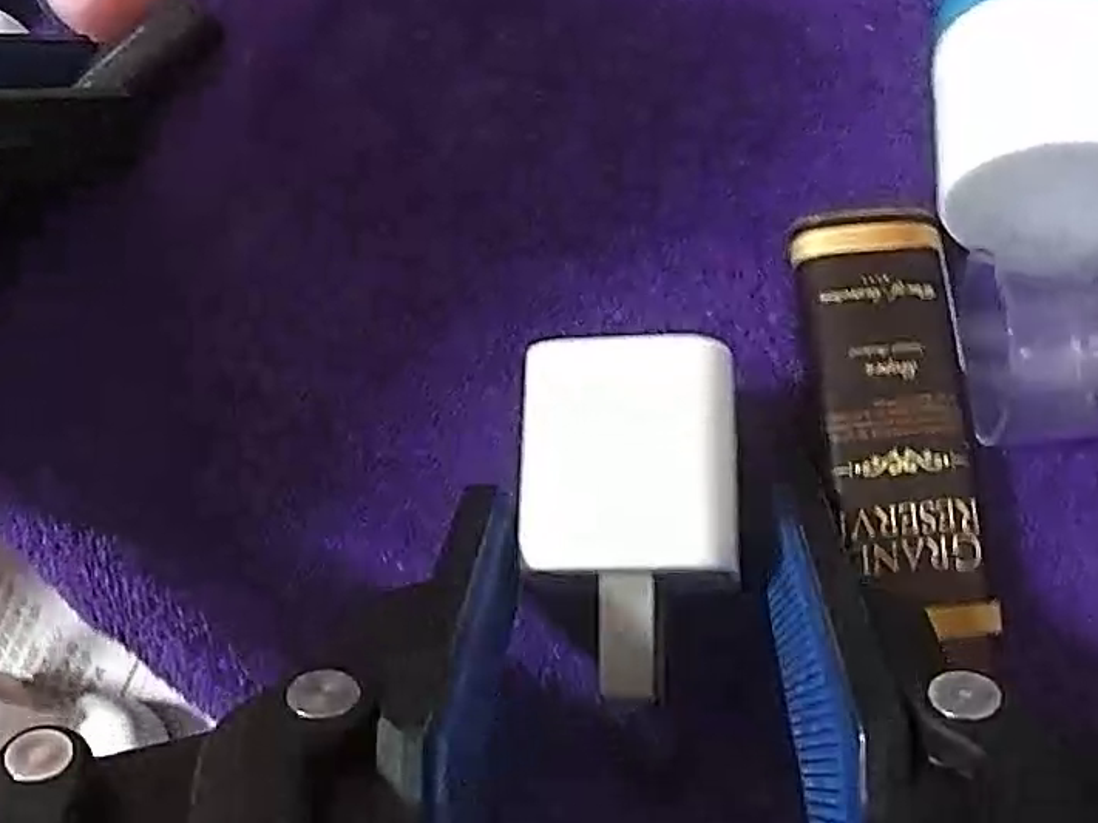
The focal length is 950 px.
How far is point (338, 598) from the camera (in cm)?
13.2
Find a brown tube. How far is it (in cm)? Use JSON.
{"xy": [868, 272], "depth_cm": 13.4}
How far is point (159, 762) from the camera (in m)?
0.069
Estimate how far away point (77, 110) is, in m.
0.161
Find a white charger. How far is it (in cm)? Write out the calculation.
Location: (627, 425)
Endpoints: (627, 335), (627, 701)
Span in the image = 701 − 335 = 366 px
True span ≈ 4.4 cm
Distance from the camera = focal length × true span ÷ span in the image = 950 × 4.4 ÷ 366 = 11.4 cm
